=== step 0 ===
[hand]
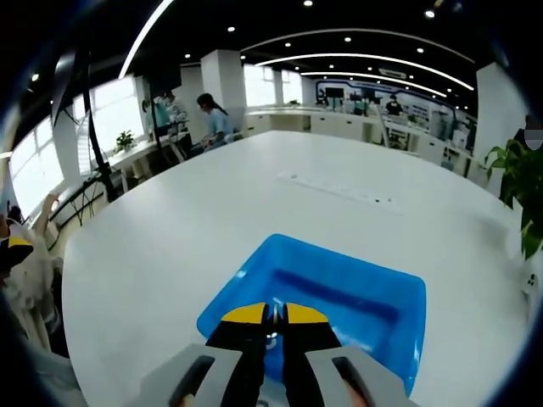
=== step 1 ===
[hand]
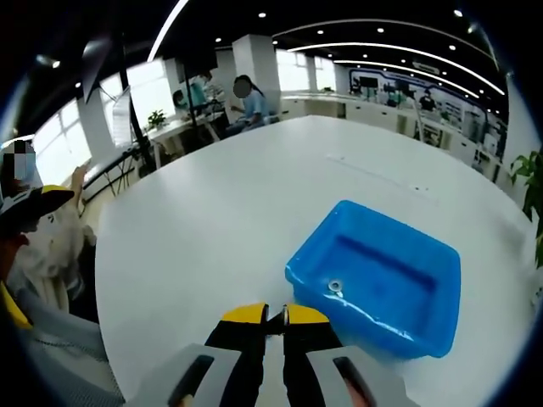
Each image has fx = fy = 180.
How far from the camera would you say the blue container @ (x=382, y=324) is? about 9.4 centimeters
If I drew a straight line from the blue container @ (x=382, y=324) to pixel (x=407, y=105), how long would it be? about 545.4 centimeters
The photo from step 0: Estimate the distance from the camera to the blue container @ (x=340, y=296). about 16.9 centimeters
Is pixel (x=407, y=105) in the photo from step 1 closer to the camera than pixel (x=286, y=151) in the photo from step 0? nope
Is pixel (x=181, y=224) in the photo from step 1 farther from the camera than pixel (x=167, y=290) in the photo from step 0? yep
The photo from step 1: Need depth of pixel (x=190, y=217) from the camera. about 29.0 centimeters
